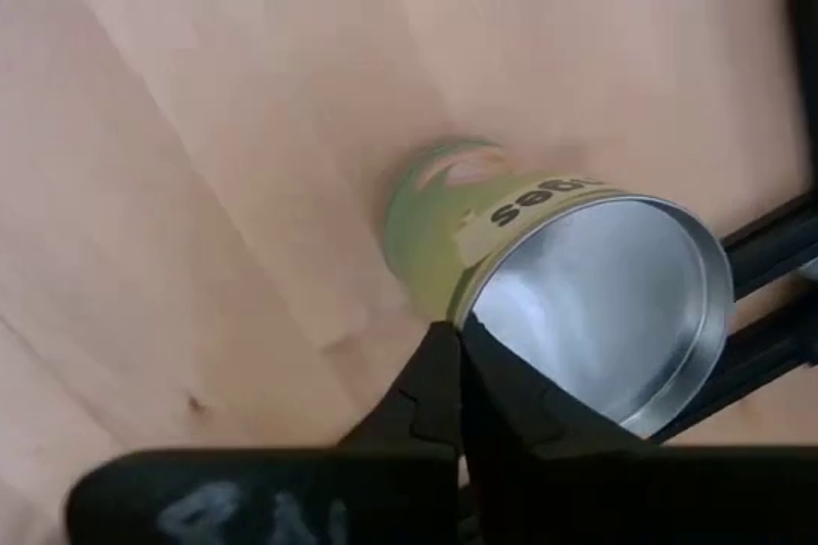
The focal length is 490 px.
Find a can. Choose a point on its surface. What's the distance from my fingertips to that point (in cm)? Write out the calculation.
Where the fingertips would meet: pixel (455, 355), depth ≈ 10.9 cm
Can: pixel (579, 262), depth ≈ 13.8 cm
Forward = object depth - fingertip depth = 13.8 - 10.9 = 2.9 cm
Right of the fingertips ≈ 3.8 cm
Down from the fingertips ≈ -2.1 cm
Total distance = √(forward² + right² + down²) = √(2.9² + 3.8² + (-2.1)²) = 5.2 cm
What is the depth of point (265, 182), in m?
0.185
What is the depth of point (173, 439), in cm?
20.9
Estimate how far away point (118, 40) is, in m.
0.162
